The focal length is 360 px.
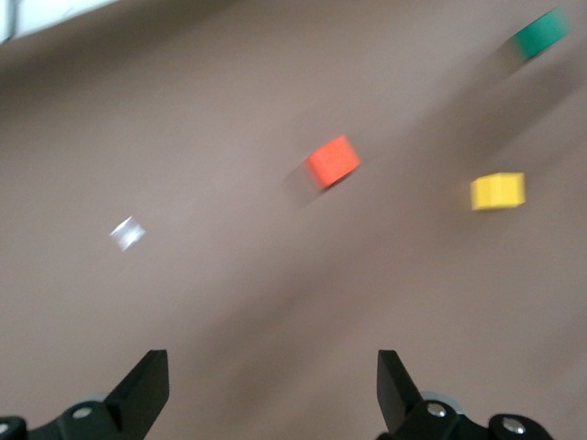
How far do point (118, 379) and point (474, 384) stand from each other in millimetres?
544

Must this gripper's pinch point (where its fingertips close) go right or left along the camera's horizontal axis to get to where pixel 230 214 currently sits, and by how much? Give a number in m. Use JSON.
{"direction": "left", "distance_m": 0.083}

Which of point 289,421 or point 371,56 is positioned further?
point 371,56

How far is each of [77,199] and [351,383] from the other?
18.29 inches

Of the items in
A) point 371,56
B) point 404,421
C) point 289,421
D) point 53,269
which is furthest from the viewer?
point 371,56

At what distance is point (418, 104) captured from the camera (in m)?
0.58

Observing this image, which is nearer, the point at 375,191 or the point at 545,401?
the point at 375,191

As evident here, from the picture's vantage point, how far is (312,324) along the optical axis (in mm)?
524

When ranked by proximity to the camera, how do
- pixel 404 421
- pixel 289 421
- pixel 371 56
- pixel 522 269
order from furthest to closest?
pixel 522 269 > pixel 371 56 > pixel 289 421 > pixel 404 421

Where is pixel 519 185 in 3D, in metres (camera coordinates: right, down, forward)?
(0.351, -0.061, 0.555)

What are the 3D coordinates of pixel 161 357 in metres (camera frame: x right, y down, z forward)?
(-0.055, 0.055, 0.145)

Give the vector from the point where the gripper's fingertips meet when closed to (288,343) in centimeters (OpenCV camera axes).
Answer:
(-0.1, 11.1, 35.1)

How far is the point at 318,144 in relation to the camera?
1.755 feet

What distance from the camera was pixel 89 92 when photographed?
1.529 ft

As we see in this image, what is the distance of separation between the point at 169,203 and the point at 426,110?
429 millimetres

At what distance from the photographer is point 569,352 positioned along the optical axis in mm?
627

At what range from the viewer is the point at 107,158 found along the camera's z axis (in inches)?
18.44

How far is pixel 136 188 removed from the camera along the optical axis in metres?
0.47

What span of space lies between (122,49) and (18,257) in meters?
0.30

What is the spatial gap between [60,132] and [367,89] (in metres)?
0.44

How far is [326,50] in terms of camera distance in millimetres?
543

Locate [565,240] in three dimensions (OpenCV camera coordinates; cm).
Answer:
(48.4, 3.0, 63.4)

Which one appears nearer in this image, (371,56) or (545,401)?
(371,56)

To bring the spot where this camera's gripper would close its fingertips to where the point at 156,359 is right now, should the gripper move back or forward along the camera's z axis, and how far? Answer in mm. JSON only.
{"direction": "back", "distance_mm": 26}

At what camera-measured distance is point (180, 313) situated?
48.2 cm

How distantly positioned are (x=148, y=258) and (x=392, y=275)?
0.36m

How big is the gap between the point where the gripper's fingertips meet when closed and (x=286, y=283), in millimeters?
354
